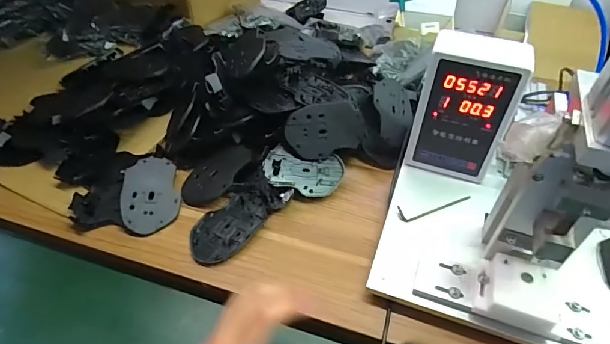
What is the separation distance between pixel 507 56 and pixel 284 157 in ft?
0.982

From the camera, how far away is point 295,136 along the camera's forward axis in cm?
55.7

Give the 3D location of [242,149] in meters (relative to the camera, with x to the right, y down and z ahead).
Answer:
(-0.092, -0.033, 0.592)

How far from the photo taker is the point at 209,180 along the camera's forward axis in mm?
570

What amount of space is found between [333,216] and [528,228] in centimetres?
24.0

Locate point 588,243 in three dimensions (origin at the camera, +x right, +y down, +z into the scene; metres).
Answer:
(0.345, 0.086, 0.491)

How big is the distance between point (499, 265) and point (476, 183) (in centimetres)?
16.2

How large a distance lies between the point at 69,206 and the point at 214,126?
0.719ft

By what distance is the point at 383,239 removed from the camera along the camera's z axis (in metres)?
0.485

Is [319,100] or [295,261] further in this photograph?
[319,100]

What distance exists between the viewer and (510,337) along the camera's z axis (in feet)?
1.373

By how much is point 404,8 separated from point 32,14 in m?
0.798

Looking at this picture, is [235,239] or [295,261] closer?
[295,261]

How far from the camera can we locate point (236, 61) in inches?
24.52

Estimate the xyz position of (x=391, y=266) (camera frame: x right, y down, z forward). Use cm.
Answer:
(9.9, 10.8, 46.0)

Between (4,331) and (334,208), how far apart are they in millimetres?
422

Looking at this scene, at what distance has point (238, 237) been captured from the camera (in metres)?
0.508

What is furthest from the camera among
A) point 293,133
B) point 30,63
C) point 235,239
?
point 30,63

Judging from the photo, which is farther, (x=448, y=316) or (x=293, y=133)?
(x=293, y=133)

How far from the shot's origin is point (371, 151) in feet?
2.015

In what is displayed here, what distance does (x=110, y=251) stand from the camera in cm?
50.5

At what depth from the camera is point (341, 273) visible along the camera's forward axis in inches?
18.52

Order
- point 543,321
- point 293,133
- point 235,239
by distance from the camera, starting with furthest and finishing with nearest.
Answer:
1. point 293,133
2. point 235,239
3. point 543,321
